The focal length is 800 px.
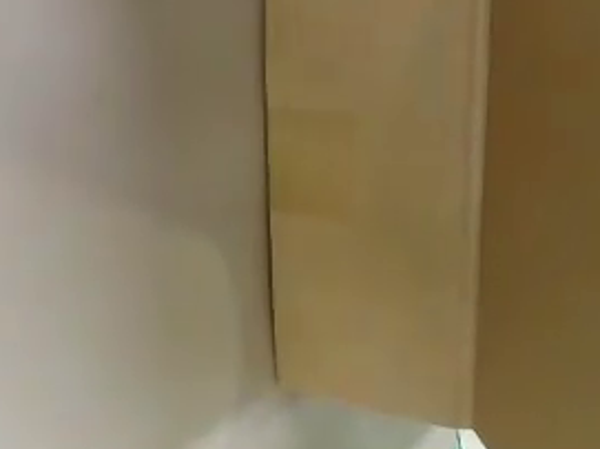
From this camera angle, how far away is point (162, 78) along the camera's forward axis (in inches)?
12.03

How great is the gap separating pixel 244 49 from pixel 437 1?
0.09m

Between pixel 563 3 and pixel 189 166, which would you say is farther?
pixel 189 166

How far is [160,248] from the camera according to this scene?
0.32m

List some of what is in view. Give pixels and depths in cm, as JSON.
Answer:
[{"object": "carton", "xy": [463, 166], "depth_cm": 31.8}]

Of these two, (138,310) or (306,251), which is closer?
(138,310)

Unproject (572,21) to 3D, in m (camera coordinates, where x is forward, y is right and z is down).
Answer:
(0.247, 0.087, -0.069)

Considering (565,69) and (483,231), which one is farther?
(483,231)

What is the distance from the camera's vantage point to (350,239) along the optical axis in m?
0.35

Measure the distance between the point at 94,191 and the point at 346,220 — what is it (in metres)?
0.12

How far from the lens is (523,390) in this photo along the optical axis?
297 millimetres

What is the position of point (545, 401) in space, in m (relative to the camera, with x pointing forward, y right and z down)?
(0.282, 0.091, 0.064)

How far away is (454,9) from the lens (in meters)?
0.30

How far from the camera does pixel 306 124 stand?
1.150 ft

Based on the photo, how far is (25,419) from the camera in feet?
0.87

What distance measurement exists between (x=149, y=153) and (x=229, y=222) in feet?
0.20

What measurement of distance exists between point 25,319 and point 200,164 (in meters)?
0.10

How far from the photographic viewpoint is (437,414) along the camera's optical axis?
355mm
